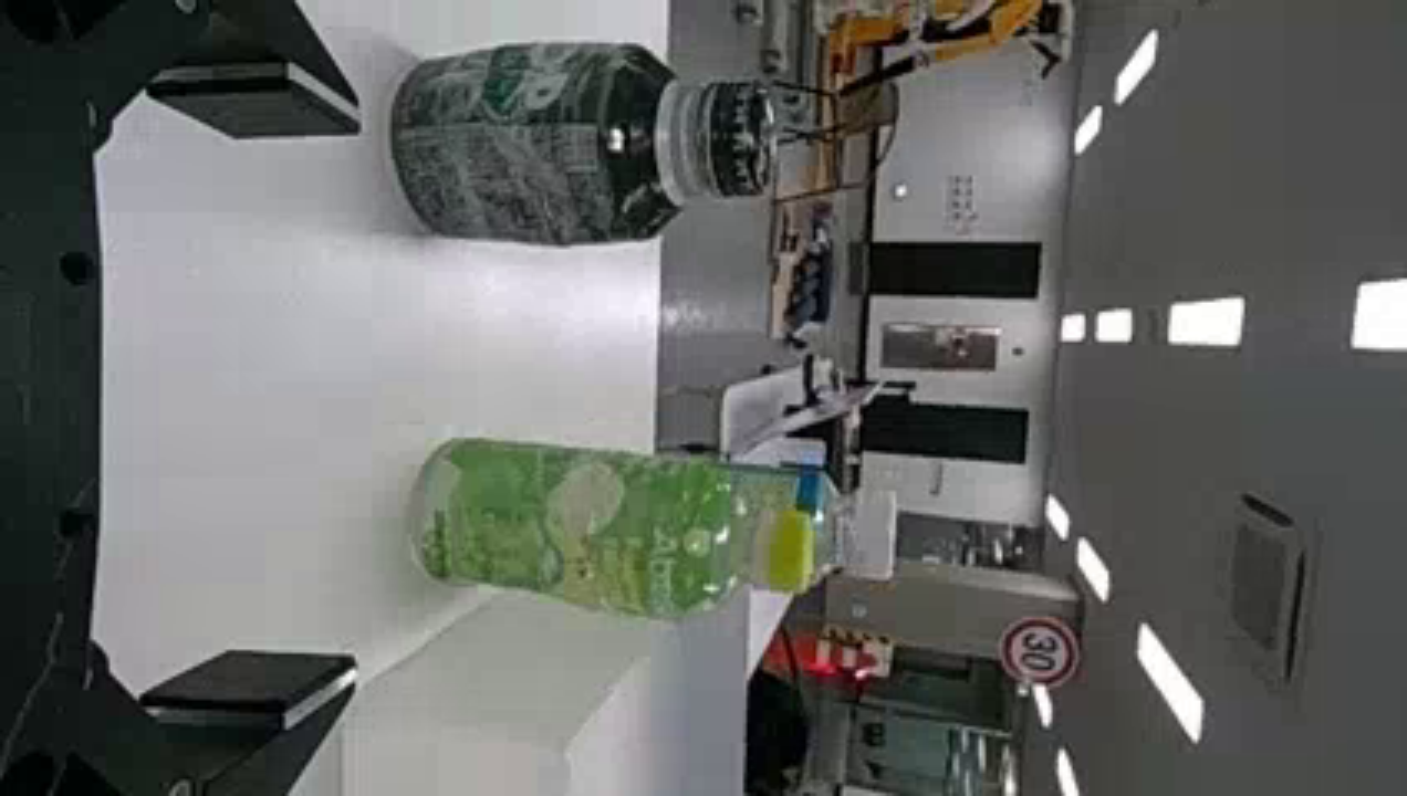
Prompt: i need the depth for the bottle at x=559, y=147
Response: 9 inches.

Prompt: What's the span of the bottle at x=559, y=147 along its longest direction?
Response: 5 inches.

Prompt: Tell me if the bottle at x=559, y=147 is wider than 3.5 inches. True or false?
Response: False.

